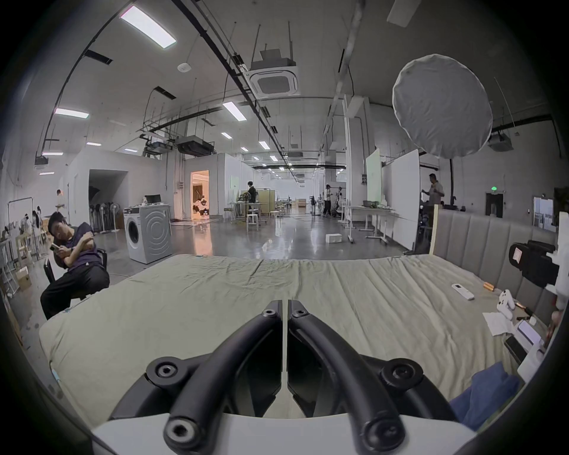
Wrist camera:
Between pixel 234,183 and pixel 297,176, how far is it (metres)?
2.92

What's the depth of pixel 297,176 in this frame (metres)?
7.30

Tell me the distance between pixel 336,172 and pixel 334,137. (in metres)
1.60

between pixel 329,307 and pixel 336,172 which is further from camera
pixel 336,172

camera to pixel 327,262 distance pls
(in metres)
1.00

